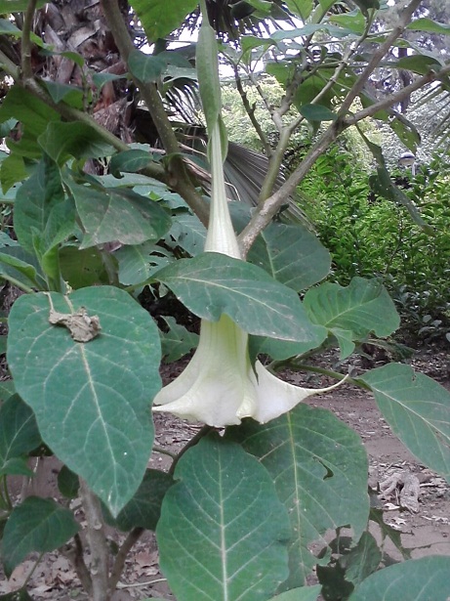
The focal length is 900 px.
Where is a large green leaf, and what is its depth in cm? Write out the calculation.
Location: (90, 384)
Edges: (62, 296), (125, 503)
Size in the image = sqrt((125 - 62)^2 + (503 - 296)^2) = 216 px
Physical size ≈ 13.2 cm
Depth = focal length * physical size / size in the image = 900 * 13.2 / 216 = 55.0 cm
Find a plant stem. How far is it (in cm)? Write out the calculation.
Location: (123, 557)
Edges: (109, 591), (137, 528)
Size in the image = sqrt((137 - 109)^2 + (591 - 528)^2) = 69 px
Physical size ≈ 6.1 cm
Depth = focal length * physical size / size in the image = 900 * 6.1 / 69 = 79.6 cm
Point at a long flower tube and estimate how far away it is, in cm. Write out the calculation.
Location: (224, 339)
Edges: (203, 2), (229, 424)
Size in the image = sqrt((229 - 203)^2 + (424 - 2)^2) = 423 px
Physical size ≈ 31.4 cm
Depth = focal length * physical size / size in the image = 900 * 31.4 / 423 = 66.8 cm
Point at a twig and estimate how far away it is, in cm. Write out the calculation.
Location: (251, 112)
Edges: (233, 64), (269, 155)
Size in the image = sqrt((269 - 233)^2 + (155 - 64)^2) = 98 px
Physical size ≈ 9.3 cm
Depth = focal length * physical size / size in the image = 900 * 9.3 / 98 = 85.4 cm
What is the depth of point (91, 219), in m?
0.683
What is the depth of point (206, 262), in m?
0.657
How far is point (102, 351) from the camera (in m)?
0.575
